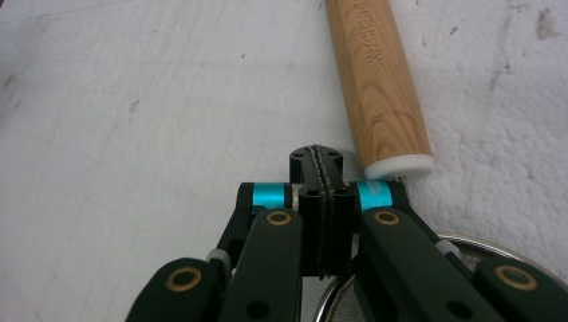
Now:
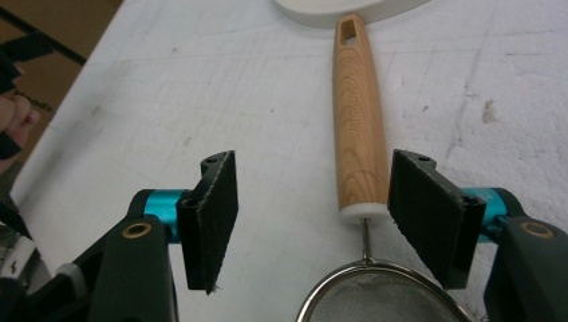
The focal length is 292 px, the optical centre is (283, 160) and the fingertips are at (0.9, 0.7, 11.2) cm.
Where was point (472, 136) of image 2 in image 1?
[524, 58]
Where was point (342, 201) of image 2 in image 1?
[367, 156]
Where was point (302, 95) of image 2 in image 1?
[282, 32]
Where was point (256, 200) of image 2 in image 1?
[234, 169]
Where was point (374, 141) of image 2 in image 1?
[403, 72]
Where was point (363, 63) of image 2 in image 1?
out of view
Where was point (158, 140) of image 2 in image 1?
[96, 108]
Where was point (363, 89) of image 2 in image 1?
[377, 6]
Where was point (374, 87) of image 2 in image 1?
[388, 6]
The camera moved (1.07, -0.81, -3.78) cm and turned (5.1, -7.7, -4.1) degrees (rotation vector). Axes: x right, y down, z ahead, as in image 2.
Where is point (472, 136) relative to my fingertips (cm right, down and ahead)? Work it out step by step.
Match in image 1: (524, 58)
Lens distortion: small
Corrected for the turn = (524, 58) rotated by (-5.1, 7.7, 4.1) degrees = (598, 95)
Shift in x = 598 - 472 = 126 px
Pixels from centre = 598 - 283 = 315 px
Depth = (focal length · move right - pixels from centre · move ahead) / shift = (292 · 1.07 - 315 · (-3.78)) / 126 = (312.44 - (-1190.7)) / 126 = 1503.14 / 126 = 11.9 cm
Right of the camera = (x - centre x) · depth / focal length = (472 - 283) · 11.9 / 292 = 7.7 cm
Down from the camera = (y - centre y) · depth / focal length = (136 - 160) · 11.9 / 292 = -1.0 cm
Offset = (right, down, depth) - fingertips = (7.7, -1.0, 11.9) - (0.9, 0.7, 11.2) = (6.8, -1.7, 0.7) cm
Between the fingers? no
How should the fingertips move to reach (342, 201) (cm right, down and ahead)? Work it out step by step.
Match in image 1: (367, 156)
Lens distortion: small
Corrected for the turn = (367, 156) rotated by (-5.1, 7.7, 4.1) degrees = (411, 190)
Shift in x = 411 - 342 = 69 px
Pixels from centre = 411 - 283 = 128 px
Depth = (focal length · move right - pixels from centre · move ahead) / shift = (292 · 1.07 - 128 · (-3.78)) / 69 = (312.44 - (-483.84)) / 69 = 796.28 / 69 = 11.5 cm
Right of the camera = (x - centre x) · depth / focal length = (342 - 283) · 11.5 / 292 = 2.3 cm
Down from the camera = (y - centre y) · depth / focal length = (201 - 160) · 11.5 / 292 = 1.6 cm
Offset = (right, down, depth) - fingertips = (2.3, 1.6, 11.5) - (0.9, 0.7, 11.2) = (1.4, 0.9, 0.3) cm
Between the fingers? yes
